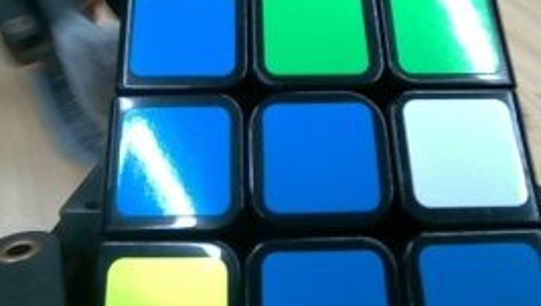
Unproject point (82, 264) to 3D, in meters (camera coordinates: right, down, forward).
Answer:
(-0.031, 0.018, 0.072)

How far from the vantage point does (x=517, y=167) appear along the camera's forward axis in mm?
73

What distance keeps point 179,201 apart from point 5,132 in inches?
8.88

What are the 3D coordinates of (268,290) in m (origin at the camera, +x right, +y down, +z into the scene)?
(0.000, 0.020, 0.067)

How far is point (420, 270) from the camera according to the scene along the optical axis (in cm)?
6.8

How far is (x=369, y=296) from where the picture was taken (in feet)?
0.22

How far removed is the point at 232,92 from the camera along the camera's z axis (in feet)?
0.25

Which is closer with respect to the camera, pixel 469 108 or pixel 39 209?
pixel 469 108

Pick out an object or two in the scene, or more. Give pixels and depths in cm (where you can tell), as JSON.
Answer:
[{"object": "cloth", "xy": [73, 90]}, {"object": "cube", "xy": [317, 157], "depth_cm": 7.2}]

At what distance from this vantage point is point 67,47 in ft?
0.47

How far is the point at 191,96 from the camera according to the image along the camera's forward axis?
0.244 ft

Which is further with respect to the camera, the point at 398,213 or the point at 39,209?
the point at 39,209

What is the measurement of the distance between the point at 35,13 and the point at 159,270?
4.61 inches

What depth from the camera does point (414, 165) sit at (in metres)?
0.07

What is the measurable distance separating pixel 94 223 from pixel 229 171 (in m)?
0.02

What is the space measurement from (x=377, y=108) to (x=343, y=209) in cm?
1.8

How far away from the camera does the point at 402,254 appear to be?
70mm
